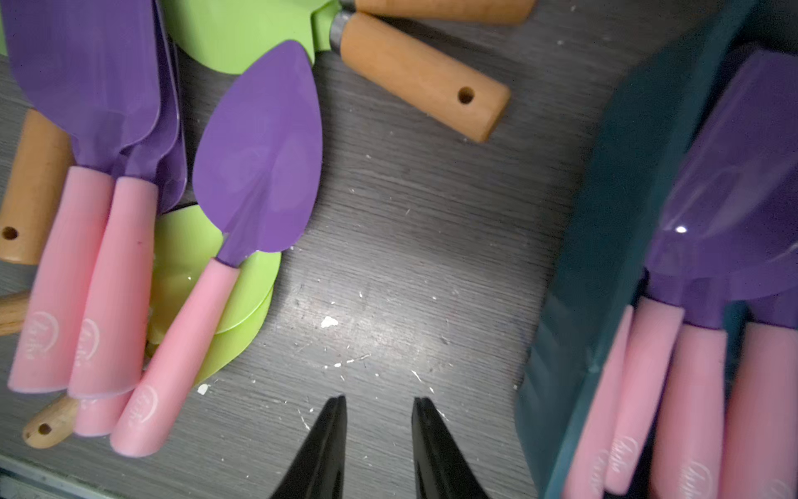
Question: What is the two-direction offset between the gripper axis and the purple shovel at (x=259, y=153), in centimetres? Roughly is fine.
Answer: 7 cm to the left / 7 cm up

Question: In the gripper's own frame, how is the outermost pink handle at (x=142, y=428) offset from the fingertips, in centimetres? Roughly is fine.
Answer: 12 cm to the left / 5 cm down / 3 cm forward

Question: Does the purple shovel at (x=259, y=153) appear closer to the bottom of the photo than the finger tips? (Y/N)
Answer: N

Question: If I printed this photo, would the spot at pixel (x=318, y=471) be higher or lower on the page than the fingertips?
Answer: lower

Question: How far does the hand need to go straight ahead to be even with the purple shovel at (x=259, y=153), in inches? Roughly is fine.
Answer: 4 in

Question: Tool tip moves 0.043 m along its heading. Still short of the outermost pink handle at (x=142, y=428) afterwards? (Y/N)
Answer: N

